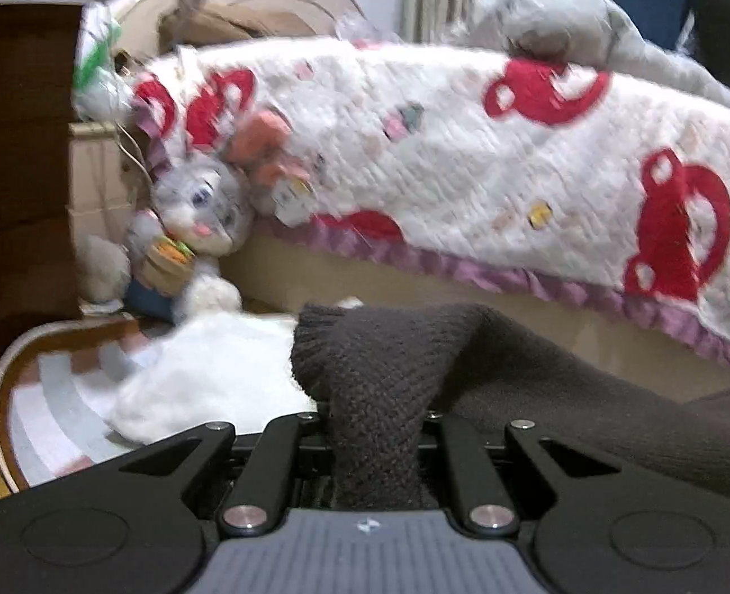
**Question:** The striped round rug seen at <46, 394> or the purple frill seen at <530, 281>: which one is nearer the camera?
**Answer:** the striped round rug

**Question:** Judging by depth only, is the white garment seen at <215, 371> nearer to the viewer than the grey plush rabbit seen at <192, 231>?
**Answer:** yes

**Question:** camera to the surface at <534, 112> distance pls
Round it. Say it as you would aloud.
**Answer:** fifty-nine centimetres

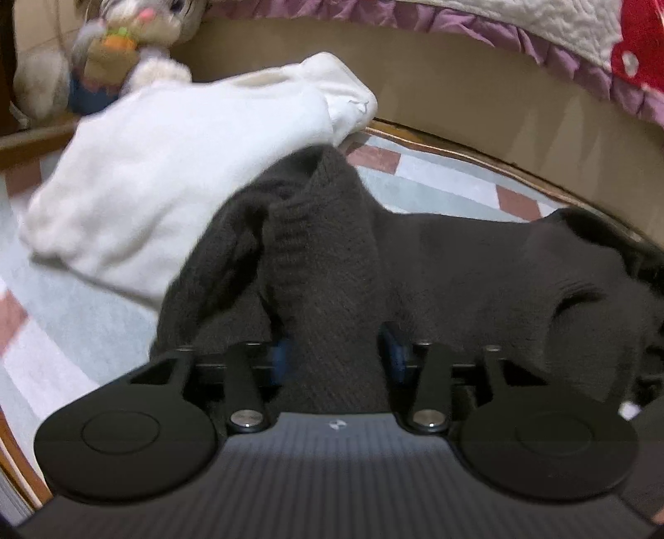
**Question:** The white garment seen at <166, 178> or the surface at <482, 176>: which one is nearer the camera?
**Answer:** the white garment seen at <166, 178>

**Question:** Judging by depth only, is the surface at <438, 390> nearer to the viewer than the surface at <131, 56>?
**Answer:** yes

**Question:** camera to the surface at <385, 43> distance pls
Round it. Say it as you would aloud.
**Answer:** thirty-nine centimetres

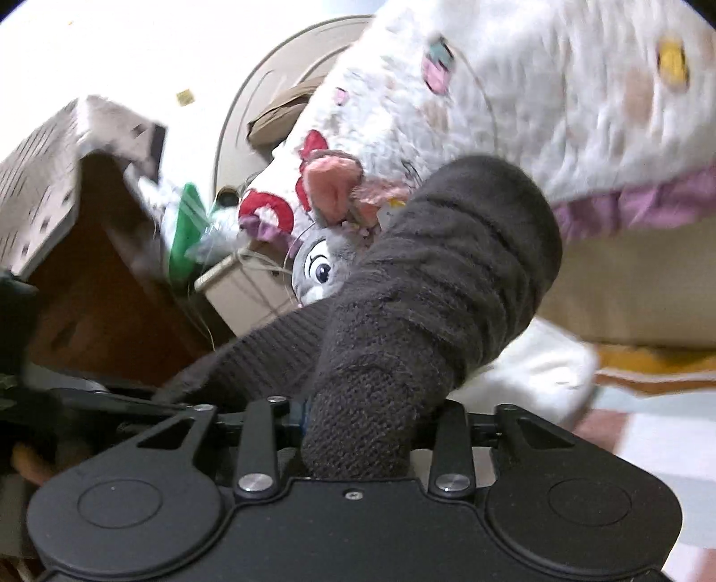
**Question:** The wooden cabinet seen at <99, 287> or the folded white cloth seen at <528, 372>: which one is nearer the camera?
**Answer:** the folded white cloth

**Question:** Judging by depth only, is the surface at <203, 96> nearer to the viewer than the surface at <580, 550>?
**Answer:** no

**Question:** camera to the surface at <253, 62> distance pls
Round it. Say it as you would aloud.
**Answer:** ninety-six centimetres

